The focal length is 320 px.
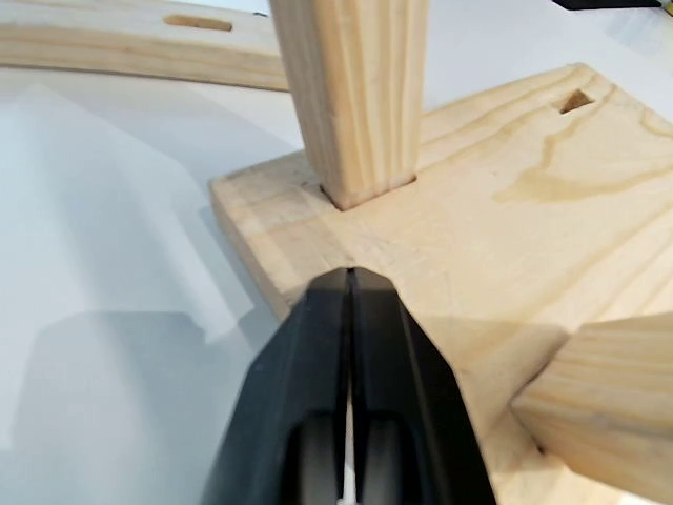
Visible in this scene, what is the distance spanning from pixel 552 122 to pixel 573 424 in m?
0.15

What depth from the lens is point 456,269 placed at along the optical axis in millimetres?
109

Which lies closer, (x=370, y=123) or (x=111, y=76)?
(x=370, y=123)

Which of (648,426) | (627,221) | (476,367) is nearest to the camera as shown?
(648,426)

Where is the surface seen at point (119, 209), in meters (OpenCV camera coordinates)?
(-0.093, -0.024, 0.134)

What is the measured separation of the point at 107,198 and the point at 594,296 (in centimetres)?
19.2

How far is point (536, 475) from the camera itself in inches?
3.21

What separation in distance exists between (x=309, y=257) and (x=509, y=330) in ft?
0.22

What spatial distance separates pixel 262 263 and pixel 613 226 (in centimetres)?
13.8

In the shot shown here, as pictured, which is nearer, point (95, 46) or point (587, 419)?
point (587, 419)

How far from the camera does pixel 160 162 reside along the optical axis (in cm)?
15.1

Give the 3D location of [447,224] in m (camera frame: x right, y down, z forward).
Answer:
(0.039, -0.016, 0.118)

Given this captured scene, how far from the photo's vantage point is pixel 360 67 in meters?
0.08

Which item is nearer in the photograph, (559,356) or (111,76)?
(559,356)

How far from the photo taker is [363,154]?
0.338 ft

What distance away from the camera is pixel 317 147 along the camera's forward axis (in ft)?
0.35

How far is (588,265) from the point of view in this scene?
0.383 feet

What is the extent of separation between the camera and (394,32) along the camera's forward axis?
0.262 ft

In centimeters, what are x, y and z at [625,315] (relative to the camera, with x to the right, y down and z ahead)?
(9.6, 1.6, 10.8)

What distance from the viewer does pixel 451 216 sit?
0.12 metres

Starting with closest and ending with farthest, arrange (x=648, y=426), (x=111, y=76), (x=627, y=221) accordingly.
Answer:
(x=648, y=426)
(x=627, y=221)
(x=111, y=76)

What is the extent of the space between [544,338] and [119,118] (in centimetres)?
21.0

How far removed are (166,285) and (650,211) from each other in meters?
0.20
